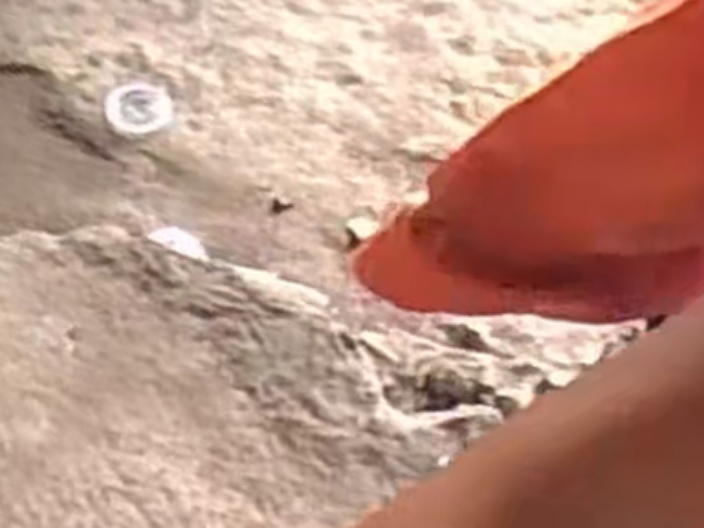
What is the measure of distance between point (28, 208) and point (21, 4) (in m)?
0.321

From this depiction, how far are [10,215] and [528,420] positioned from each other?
1226 millimetres

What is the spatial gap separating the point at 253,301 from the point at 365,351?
0.152 meters

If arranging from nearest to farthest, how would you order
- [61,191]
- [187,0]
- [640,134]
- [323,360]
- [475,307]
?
[640,134] → [475,307] → [323,360] → [61,191] → [187,0]

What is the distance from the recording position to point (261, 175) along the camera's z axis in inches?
63.80

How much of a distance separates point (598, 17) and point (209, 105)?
0.578 m

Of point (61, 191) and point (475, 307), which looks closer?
point (475, 307)

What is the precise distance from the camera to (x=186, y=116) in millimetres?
1636

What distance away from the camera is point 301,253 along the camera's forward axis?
1577mm

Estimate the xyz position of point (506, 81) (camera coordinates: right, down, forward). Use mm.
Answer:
(206, -246, 1780)

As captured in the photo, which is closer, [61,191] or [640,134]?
[640,134]

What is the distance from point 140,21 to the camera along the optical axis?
1705 mm

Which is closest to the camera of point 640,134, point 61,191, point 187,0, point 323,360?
point 640,134

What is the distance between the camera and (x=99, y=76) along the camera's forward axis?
165.0cm

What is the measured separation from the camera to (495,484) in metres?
0.371

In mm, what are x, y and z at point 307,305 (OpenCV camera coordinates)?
(-52, 47, 1495)

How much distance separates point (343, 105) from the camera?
169.6cm

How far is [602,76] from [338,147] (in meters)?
0.734

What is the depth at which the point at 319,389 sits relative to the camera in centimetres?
138.1

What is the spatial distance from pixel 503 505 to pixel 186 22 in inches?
56.40

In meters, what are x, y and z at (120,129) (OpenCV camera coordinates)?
(-0.290, -0.169, 1.604)

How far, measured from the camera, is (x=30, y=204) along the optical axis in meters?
1.527
